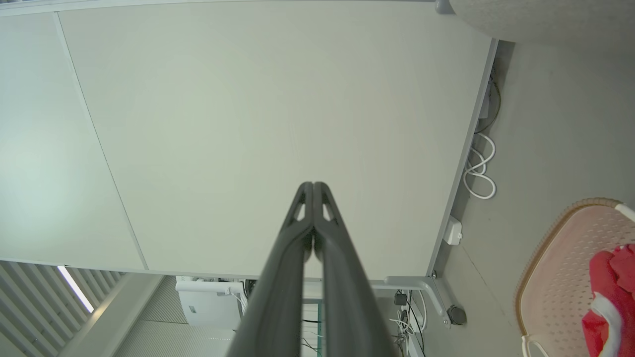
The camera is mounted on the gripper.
1. Please report the distance between the lens and the point at (162, 107).
69.4 cm.
2. What depth does the camera see the point at (578, 149) at?
45.1 cm.
3. How far do you reckon the point at (391, 143) is from the point at (336, 143)?
16.7 cm.
4. the point at (417, 210) or the point at (503, 290) nearer to camera
The point at (503, 290).
